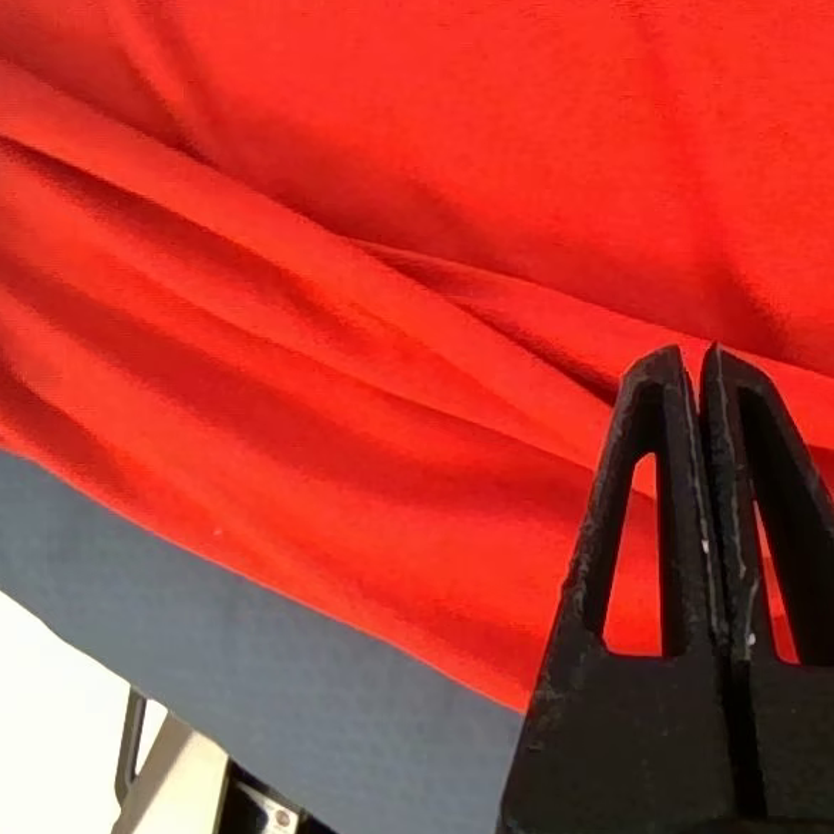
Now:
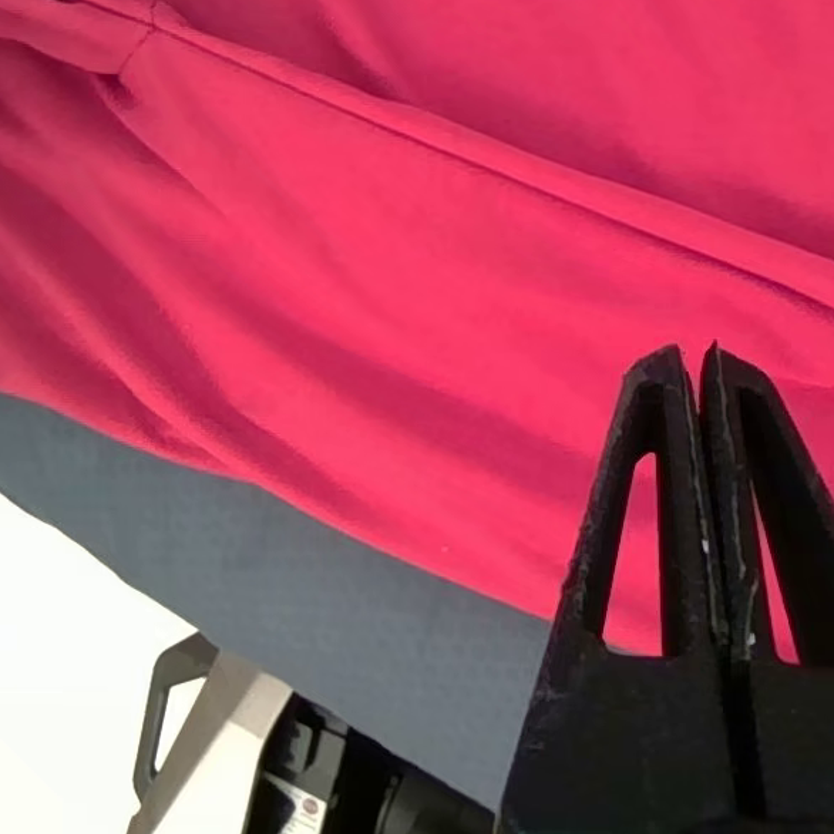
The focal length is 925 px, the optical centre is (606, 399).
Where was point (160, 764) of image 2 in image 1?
[139, 769]
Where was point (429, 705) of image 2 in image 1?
[245, 713]
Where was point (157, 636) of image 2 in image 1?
hidden
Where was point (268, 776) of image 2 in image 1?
[239, 786]
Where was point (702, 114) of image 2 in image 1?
[453, 57]
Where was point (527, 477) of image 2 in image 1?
[291, 464]
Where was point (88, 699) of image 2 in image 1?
[96, 706]
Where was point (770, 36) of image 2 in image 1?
out of view
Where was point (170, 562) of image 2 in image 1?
[8, 560]
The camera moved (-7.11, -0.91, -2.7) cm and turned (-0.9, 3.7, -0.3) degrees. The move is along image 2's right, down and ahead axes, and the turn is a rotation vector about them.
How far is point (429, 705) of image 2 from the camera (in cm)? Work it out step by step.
In image 1: (245, 713)
Lens distortion: small
With the camera's turn undone = (245, 713) rotated by (0.9, -3.7, 0.3) degrees = (175, 703)
Disparity in x = 175 - 429 = -254 px
Pixels from centre = 175 - 606 = -431 px
Depth = (focal length * move right - pixels from centre * move ahead) / disparity = (925 * (-7.11) - (-431) * (-2.7)) / (-254) = (-6576.75 - 1163.7) / (-254) = -7740.45 / (-254) = 30.5 cm
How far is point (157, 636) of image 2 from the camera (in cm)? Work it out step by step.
In image 1: hidden, so can't triangulate
Depth ≈ 107.3 cm
